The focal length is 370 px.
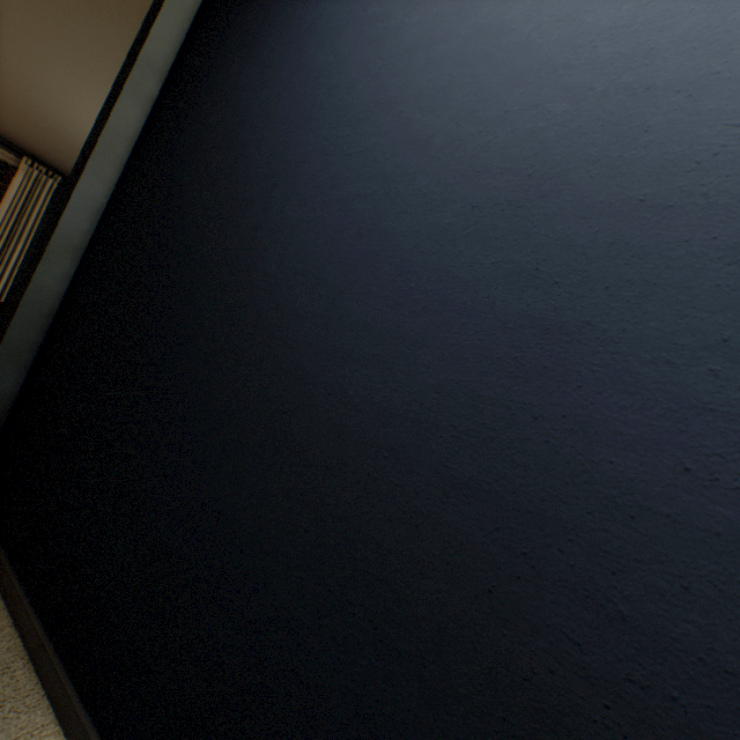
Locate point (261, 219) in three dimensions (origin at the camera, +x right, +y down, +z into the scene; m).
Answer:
(-0.27, -0.37, 0.91)

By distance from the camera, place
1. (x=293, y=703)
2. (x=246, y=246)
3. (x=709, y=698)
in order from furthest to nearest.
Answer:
(x=246, y=246), (x=293, y=703), (x=709, y=698)

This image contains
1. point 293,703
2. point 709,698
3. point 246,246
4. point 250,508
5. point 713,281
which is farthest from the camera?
point 246,246

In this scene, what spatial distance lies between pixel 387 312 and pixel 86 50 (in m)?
3.64

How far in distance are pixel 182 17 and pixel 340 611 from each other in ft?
6.80

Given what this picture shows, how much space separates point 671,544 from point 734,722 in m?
0.15

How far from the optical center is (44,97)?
361cm

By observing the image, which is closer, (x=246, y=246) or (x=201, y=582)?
(x=201, y=582)

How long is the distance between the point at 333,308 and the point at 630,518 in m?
0.56

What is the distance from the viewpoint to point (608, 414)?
46 cm

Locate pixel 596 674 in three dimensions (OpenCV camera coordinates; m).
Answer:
(0.25, 0.33, 0.40)

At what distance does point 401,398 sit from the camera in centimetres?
60

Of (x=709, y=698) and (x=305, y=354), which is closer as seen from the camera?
(x=709, y=698)

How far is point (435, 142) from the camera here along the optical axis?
2.32 ft

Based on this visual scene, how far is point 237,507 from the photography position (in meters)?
0.71

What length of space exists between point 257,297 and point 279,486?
422 millimetres

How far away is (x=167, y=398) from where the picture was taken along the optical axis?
91 centimetres

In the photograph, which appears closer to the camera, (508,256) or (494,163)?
(508,256)

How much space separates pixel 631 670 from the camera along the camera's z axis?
0.39m

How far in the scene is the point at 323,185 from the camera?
83cm

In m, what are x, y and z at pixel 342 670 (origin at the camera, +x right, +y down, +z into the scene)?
(-0.04, 0.43, 0.53)

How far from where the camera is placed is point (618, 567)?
0.42 m

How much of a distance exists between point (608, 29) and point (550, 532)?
0.78 m
